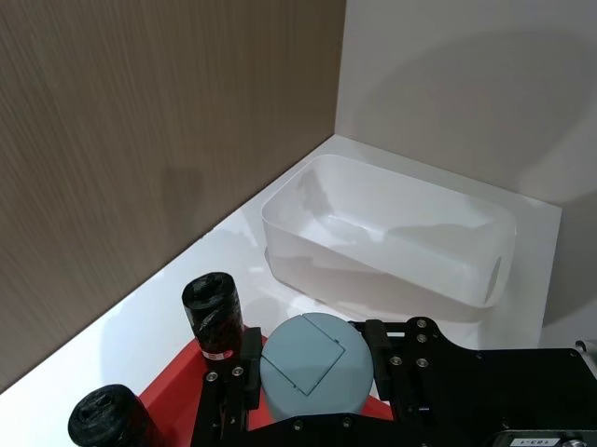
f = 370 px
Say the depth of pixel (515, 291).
Pixel (515, 291) sits about 53.7cm away.
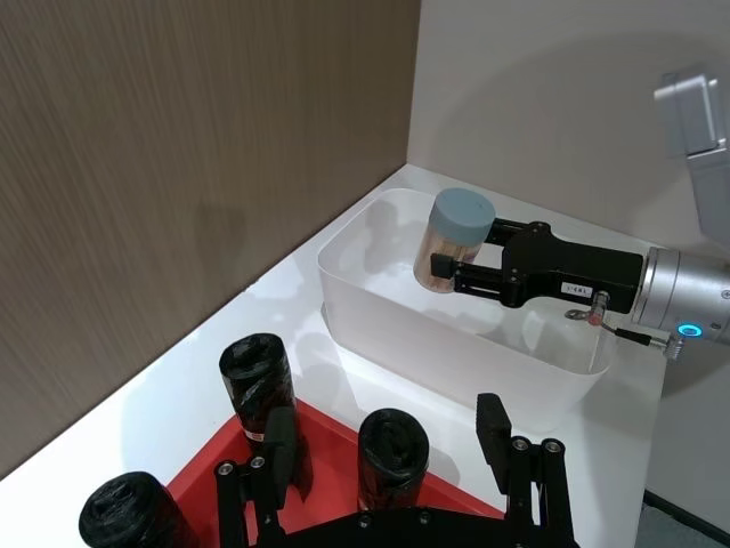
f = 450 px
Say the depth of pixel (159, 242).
Pixel (159, 242) sits about 45.8cm away.
